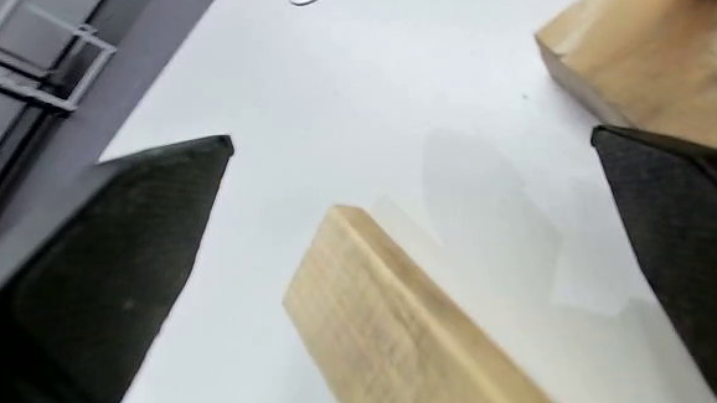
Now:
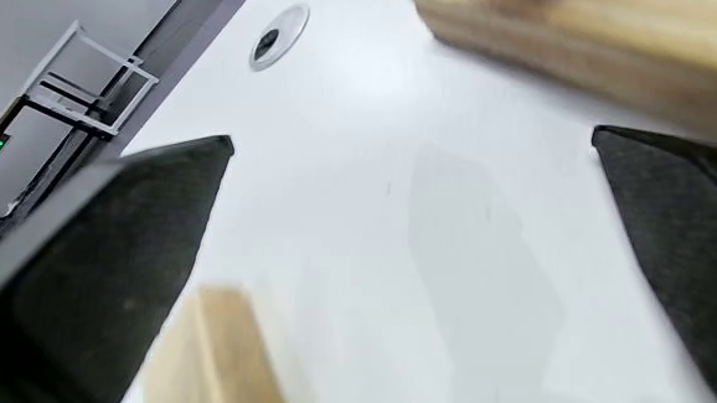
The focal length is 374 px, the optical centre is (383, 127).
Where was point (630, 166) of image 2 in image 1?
on the gripper
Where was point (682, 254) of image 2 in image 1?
on the gripper
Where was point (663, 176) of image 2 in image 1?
on the gripper
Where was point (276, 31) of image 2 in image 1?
out of view
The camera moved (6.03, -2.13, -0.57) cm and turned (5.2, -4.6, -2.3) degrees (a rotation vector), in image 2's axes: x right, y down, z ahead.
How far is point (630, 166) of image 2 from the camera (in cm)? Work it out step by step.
In image 1: it moves with the camera, so can't triangulate
Depth by eye ≈ 7.3 cm
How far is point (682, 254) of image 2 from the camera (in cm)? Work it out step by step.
In image 1: it moves with the camera, so can't triangulate
Depth by eye ≈ 6.3 cm
